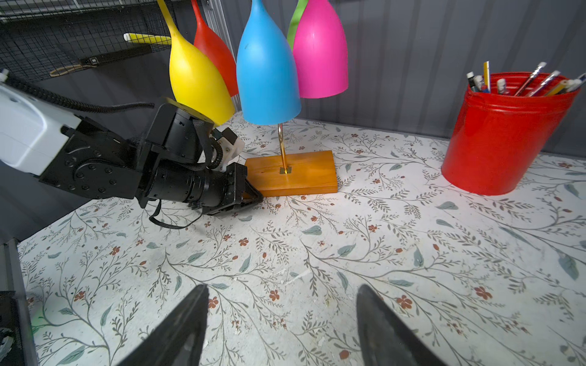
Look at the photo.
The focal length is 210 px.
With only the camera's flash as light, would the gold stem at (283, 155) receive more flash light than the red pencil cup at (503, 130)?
no
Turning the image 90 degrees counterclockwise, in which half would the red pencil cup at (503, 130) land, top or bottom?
top
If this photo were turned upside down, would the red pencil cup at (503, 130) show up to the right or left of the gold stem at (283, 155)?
left
